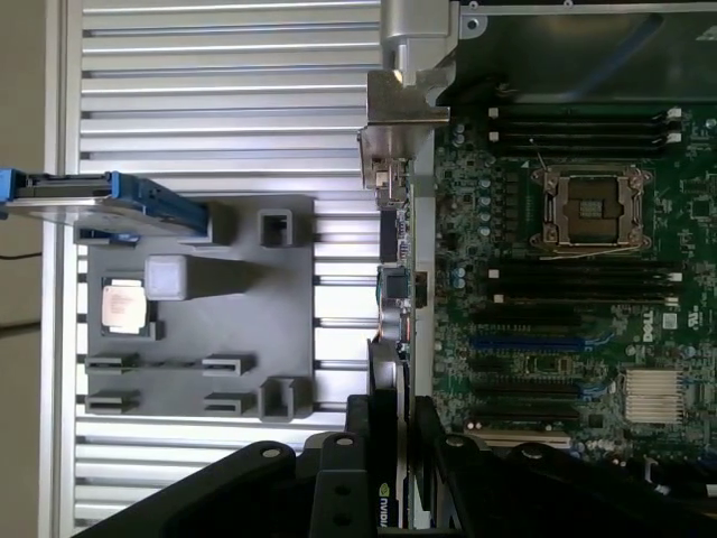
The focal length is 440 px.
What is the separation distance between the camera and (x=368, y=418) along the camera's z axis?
13.4 centimetres

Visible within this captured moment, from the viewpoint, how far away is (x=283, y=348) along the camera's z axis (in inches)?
16.18

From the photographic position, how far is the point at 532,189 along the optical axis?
378 mm

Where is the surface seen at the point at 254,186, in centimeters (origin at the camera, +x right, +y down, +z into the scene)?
(-9.8, -8.2, 41.7)

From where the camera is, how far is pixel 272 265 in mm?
411

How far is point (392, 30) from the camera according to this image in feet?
0.795

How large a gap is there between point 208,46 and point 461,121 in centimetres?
25.0

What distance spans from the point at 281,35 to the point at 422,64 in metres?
0.233

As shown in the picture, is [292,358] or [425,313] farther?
[292,358]

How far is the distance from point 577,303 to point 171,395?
0.376m

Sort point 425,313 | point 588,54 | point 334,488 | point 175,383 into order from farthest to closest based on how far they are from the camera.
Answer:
point 175,383
point 588,54
point 425,313
point 334,488

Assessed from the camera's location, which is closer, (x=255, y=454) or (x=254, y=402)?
(x=255, y=454)

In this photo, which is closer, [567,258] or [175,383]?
[567,258]

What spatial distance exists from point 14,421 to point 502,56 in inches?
63.52

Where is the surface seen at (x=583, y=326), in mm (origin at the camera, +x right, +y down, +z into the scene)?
(192, 45, 377)

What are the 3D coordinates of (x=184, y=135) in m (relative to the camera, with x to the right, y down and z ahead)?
(-0.168, -0.133, 0.423)

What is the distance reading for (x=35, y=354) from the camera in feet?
4.242

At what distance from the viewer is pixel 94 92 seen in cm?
42.9

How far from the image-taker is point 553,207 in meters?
0.375

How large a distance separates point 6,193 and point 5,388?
1390 mm

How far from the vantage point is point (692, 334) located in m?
0.372

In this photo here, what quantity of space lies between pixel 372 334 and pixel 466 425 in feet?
0.372

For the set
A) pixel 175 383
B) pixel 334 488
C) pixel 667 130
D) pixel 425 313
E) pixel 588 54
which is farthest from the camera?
pixel 175 383
